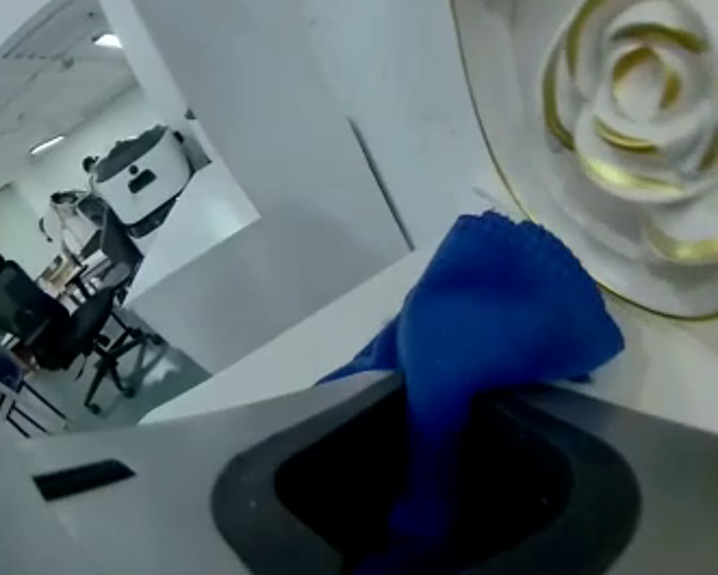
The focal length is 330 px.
[INFO] camera range to the cloth located at (486, 309) (centimeters): 9.7
[INFO] pixel (181, 406) depth (centimeters): 35.7
[INFO] distance the cloth located at (486, 309) to pixel (272, 100) (centimeters): 58.0
